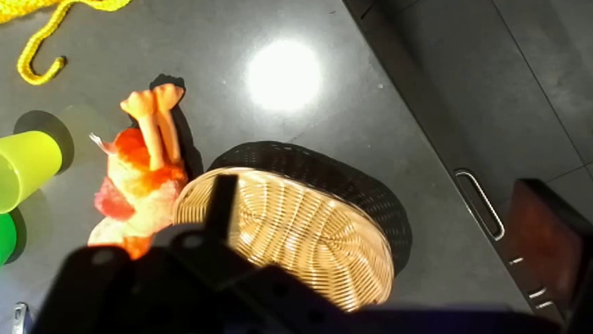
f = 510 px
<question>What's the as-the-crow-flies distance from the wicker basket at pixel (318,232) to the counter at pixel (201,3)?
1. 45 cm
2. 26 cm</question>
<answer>2</answer>
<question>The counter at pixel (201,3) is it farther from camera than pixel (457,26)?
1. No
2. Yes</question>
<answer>1</answer>
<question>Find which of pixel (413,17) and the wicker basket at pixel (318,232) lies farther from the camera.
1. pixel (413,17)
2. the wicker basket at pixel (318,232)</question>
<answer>1</answer>
